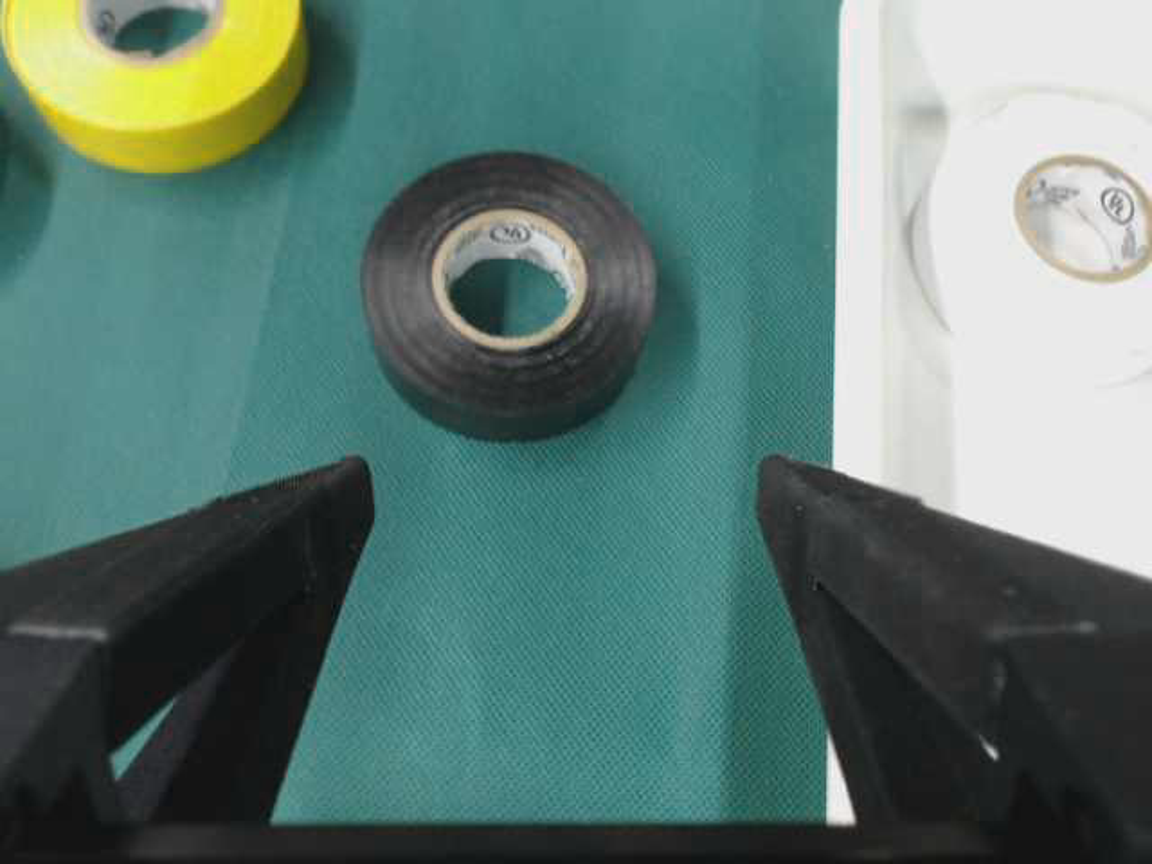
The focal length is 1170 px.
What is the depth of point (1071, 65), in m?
0.311
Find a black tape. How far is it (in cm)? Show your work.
Pixel: (486, 391)
Opposite edges: (364, 296), (654, 296)
Size in the image = 654 - 364 = 290 px
Physical size: about 6.8 cm
Depth = focal length * physical size / size in the image = 1170 * 6.8 / 290 = 27.4 cm
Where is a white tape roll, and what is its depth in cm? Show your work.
Pixel: (1034, 215)
Opposite edges: (1032, 96), (1032, 375)
Size in the image = 375 - 96 = 279 px
Physical size: about 7.2 cm
Depth = focal length * physical size / size in the image = 1170 * 7.2 / 279 = 30.2 cm
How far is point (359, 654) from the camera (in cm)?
26.3
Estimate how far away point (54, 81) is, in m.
0.286
